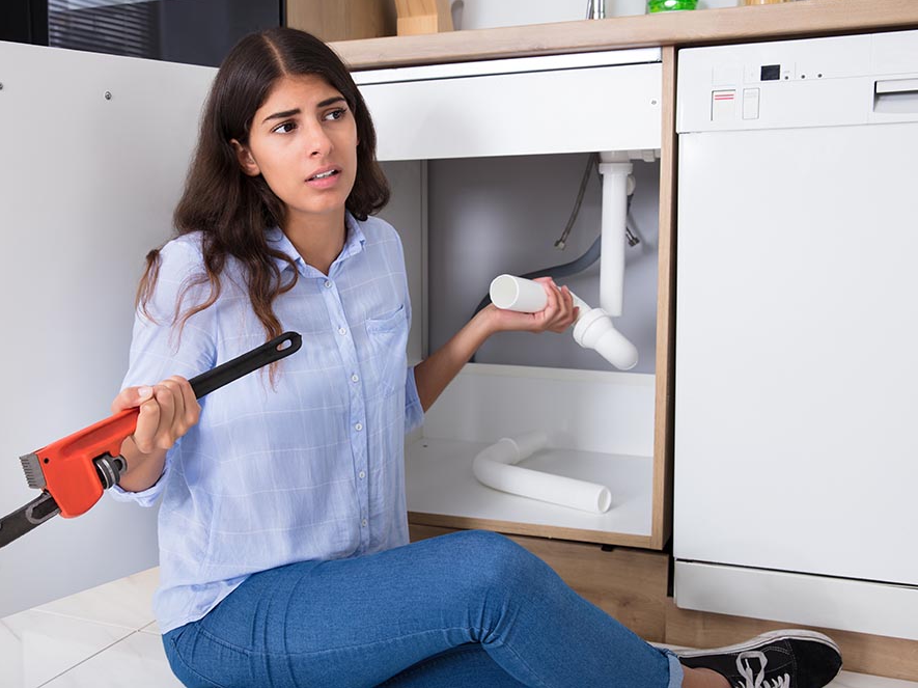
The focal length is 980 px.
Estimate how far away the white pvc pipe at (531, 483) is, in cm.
156.2
